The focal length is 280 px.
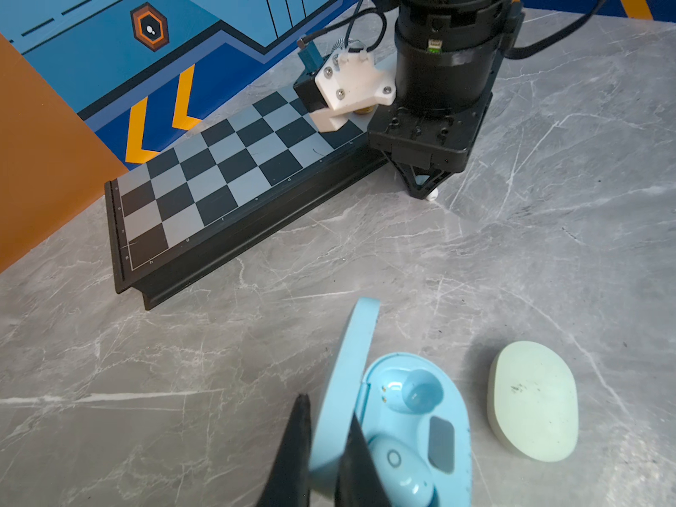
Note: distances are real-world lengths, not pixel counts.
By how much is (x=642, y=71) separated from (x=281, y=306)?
1.461 feet

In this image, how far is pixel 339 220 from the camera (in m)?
0.283

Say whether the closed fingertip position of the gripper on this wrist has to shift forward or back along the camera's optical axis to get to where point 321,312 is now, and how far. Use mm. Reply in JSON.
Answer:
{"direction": "forward", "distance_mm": 143}

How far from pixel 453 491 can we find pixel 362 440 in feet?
0.139

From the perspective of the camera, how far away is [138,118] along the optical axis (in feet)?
1.256

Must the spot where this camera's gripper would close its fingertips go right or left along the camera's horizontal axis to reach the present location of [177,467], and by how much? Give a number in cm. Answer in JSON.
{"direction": "left", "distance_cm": 10.7}

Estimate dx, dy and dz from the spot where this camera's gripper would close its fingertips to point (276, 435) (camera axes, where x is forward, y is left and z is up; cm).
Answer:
(10.3, 3.7, -6.9)

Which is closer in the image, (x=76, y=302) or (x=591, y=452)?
(x=591, y=452)

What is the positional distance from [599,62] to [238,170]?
0.425 meters

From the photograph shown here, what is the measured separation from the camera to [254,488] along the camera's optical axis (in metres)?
0.185

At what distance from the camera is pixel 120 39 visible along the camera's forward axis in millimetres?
331

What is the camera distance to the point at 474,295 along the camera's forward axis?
227mm

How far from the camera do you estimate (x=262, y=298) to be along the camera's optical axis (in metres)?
0.252

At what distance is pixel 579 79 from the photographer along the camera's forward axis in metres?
0.330

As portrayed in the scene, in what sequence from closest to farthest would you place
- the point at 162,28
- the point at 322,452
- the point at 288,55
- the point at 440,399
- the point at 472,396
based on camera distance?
the point at 322,452, the point at 440,399, the point at 472,396, the point at 162,28, the point at 288,55

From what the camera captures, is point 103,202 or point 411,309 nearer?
point 411,309

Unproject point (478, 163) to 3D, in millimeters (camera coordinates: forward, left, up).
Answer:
(292, -141, 85)

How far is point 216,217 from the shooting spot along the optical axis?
0.854 ft

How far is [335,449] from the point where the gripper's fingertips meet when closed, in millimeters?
26

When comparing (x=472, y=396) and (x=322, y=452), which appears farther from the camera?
(x=472, y=396)

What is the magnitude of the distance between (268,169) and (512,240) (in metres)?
0.229

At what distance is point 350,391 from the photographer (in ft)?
0.245

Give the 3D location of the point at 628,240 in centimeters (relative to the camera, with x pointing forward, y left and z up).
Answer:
(23.1, -22.3, 0.9)

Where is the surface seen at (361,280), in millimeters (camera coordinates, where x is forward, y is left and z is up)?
(247, -19, -22)

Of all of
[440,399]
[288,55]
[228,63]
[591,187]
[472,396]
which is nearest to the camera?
[440,399]

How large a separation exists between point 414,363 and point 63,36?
463 mm

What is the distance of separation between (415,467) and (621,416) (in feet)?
0.570
